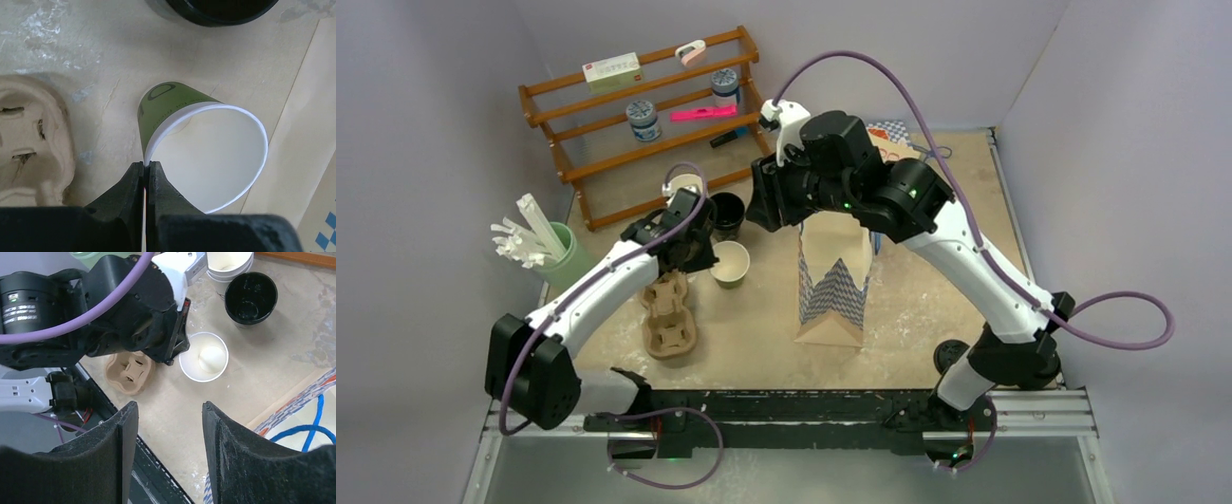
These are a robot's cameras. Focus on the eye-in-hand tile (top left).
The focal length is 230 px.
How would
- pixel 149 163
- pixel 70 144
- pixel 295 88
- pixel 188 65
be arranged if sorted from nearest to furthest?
1. pixel 149 163
2. pixel 70 144
3. pixel 188 65
4. pixel 295 88

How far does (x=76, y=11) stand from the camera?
0.206m

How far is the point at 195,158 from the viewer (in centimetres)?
19.5

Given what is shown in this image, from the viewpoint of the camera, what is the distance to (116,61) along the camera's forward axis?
0.228 m

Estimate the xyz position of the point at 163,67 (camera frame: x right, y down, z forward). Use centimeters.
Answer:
(-0.5, -6.2, 24.1)

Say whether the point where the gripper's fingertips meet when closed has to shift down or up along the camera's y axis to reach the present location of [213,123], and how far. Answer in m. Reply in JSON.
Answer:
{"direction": "up", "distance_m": 0.028}

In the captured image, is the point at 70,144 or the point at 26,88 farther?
the point at 70,144

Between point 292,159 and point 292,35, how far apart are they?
14.4cm

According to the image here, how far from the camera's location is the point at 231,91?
267 millimetres

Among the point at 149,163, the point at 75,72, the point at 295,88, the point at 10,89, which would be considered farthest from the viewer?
the point at 295,88

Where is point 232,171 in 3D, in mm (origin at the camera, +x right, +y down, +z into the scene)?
(50, 35, 175)

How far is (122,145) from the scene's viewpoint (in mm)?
256

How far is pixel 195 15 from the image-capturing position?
0.420 ft

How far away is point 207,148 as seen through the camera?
0.195 metres

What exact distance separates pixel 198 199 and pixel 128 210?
0.113 meters

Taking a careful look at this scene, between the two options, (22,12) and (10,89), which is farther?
(22,12)

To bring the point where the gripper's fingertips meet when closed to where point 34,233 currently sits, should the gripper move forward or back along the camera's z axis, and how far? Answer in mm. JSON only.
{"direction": "back", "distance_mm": 117}

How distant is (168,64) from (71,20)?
4.04 inches

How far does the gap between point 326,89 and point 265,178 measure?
0.450 ft

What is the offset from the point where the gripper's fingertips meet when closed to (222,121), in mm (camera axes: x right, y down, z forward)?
(58, -30, 40)

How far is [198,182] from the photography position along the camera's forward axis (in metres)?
0.181

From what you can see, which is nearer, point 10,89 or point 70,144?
point 10,89

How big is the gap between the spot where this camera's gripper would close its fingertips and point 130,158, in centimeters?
12.0

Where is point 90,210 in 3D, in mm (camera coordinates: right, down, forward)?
(-25, 27, 71)

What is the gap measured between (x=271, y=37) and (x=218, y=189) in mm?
187

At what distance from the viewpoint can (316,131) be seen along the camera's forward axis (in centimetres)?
24.8
